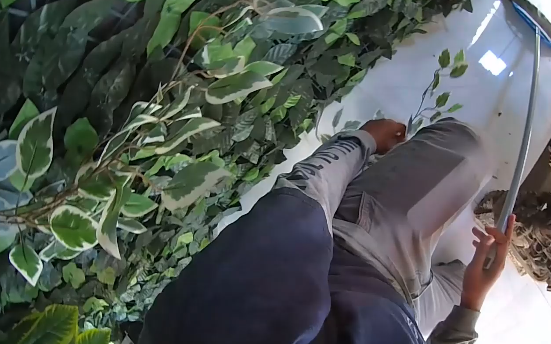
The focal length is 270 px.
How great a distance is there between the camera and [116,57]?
0.713 ft

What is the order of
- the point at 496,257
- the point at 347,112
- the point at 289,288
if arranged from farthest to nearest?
the point at 347,112 → the point at 496,257 → the point at 289,288

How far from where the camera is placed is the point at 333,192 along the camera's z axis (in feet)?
1.254

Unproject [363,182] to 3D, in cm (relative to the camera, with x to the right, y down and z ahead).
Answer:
(14.2, 1.5, 42.1)

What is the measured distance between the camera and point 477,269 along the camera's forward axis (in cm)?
32.0

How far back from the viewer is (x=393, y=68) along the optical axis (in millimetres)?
733

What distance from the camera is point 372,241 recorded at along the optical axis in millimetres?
372

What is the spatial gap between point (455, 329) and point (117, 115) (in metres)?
0.562

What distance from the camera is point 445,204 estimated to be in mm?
360

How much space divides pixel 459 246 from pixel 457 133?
40.0 cm

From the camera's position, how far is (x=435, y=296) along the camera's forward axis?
43.1cm

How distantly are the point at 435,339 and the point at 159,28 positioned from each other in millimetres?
566

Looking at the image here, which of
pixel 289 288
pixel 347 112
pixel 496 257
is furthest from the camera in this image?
pixel 347 112

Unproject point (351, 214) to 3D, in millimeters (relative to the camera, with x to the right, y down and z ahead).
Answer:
(118, 66, 406)

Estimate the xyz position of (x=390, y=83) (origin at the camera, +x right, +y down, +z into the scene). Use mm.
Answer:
(341, -279, 742)

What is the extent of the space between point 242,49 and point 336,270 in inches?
12.64

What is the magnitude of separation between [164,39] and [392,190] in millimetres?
374

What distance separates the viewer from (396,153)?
412 millimetres

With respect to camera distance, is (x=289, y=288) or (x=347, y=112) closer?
(x=289, y=288)

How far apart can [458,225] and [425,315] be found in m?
0.323

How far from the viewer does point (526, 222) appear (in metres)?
0.329
